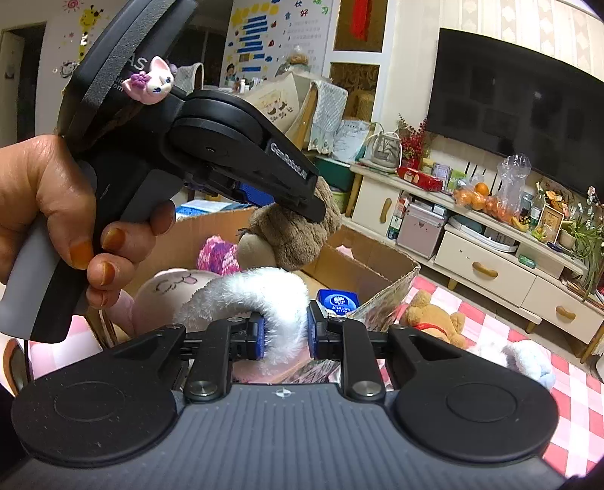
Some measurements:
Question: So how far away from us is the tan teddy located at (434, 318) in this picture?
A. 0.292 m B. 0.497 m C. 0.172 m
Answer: A.

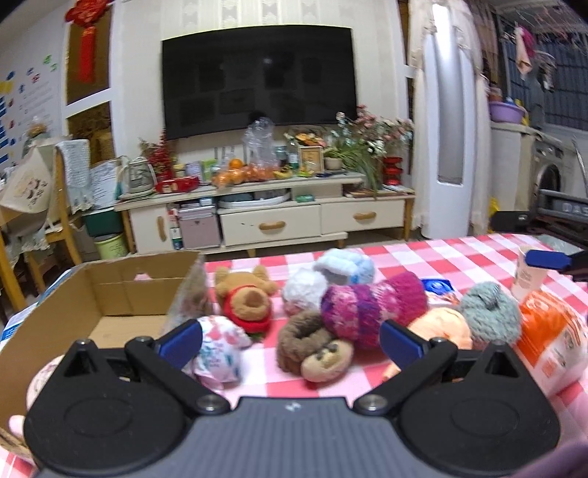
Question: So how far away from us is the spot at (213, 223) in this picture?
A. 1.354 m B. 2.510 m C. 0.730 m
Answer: A.

